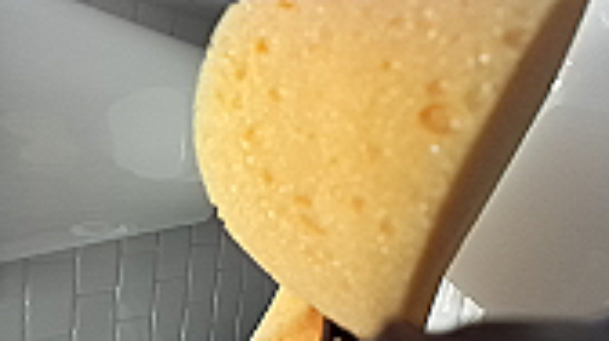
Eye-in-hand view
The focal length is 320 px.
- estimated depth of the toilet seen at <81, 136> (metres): 0.471
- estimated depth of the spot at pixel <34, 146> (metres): 0.439
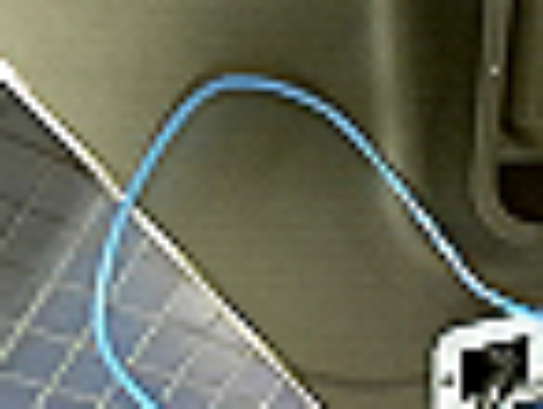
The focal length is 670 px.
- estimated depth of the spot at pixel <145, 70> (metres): 0.249
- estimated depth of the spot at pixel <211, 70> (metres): 0.254
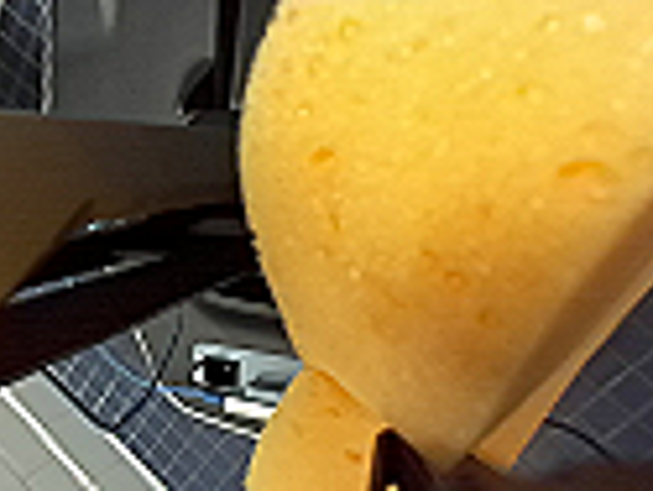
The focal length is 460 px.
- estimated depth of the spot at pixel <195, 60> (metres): 0.447
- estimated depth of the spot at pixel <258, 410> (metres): 0.417
